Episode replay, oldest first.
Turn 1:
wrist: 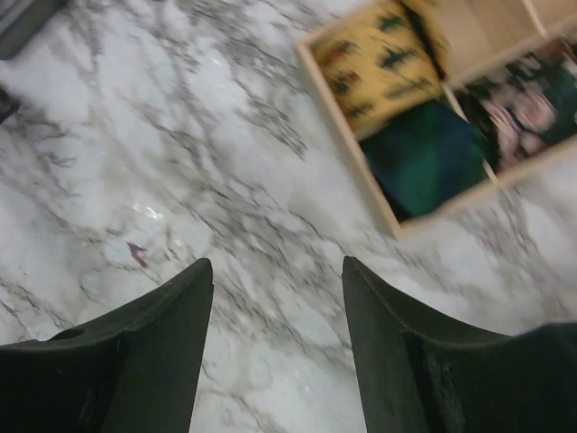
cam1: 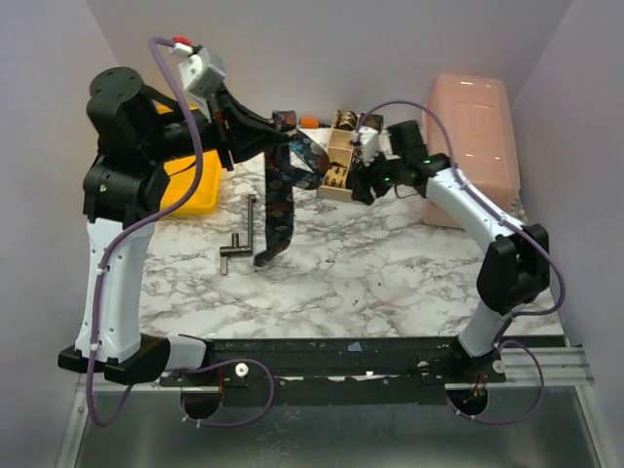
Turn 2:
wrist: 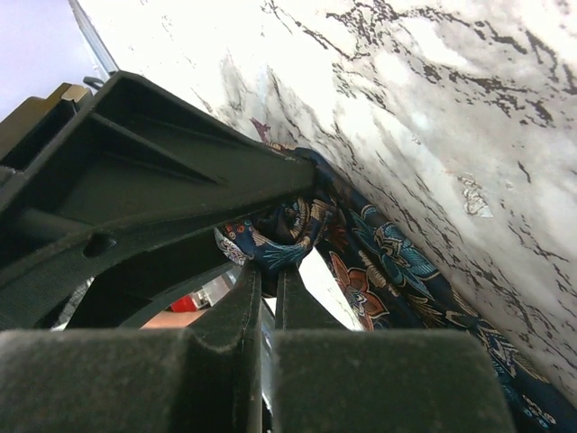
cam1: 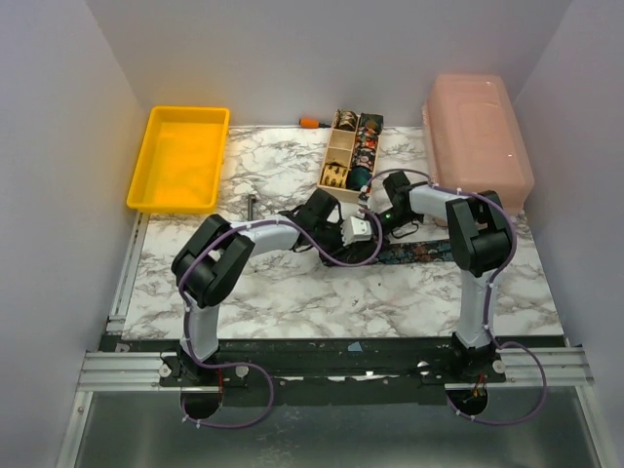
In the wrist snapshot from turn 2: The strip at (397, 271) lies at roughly 11.8 centimeters from the camera.
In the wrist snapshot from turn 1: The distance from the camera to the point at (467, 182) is 23.1 centimeters.
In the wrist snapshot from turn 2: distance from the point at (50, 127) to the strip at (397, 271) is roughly 13.1 centimeters
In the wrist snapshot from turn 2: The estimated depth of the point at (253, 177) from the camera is 12.9 centimeters.
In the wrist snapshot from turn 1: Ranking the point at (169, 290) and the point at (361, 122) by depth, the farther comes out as the point at (361, 122).
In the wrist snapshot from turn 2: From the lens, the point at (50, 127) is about 12.4 centimeters away.
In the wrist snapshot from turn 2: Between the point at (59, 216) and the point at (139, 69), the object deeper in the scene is the point at (139, 69).
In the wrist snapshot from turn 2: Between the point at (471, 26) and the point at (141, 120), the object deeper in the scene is the point at (141, 120).
